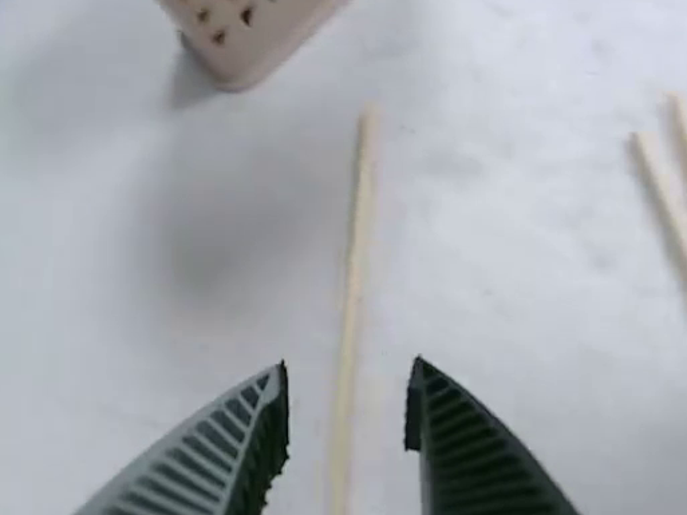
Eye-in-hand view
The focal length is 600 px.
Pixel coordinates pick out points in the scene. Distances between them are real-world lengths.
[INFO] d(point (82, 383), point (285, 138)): 157 millimetres
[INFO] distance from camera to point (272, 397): 118 millimetres
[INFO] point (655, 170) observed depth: 237 millimetres
